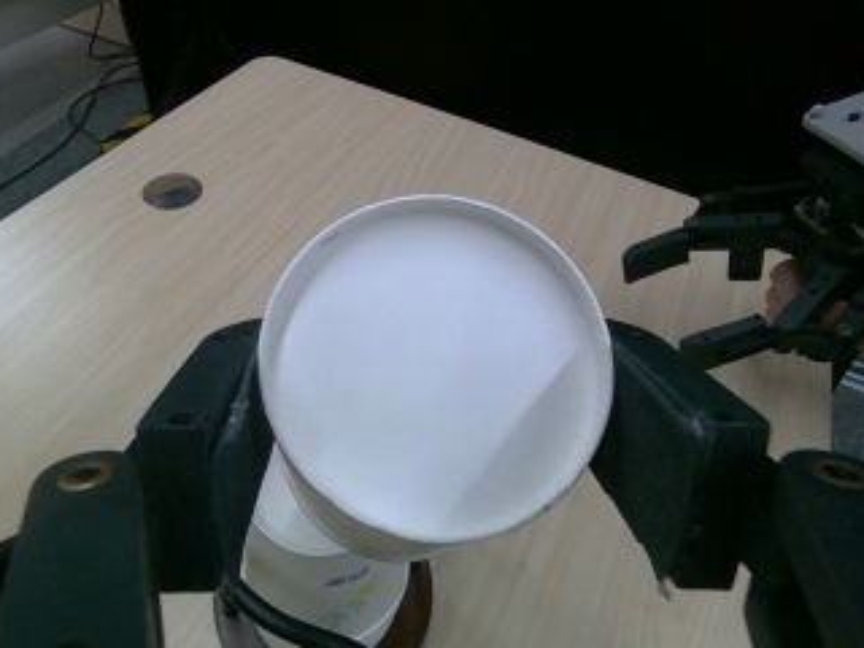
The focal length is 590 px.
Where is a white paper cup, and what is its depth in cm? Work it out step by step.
Pixel: (433, 365)
Endpoints: (381, 204), (492, 537)
Size in the image = √((492 - 381)² + (537 - 204)²) = 351 px
True size ≈ 5.0 cm
Depth = focal length · true size / size in the image = 590 · 5.0 / 351 = 8.4 cm
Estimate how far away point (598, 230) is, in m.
0.490
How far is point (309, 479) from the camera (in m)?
0.079
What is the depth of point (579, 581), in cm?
30.7
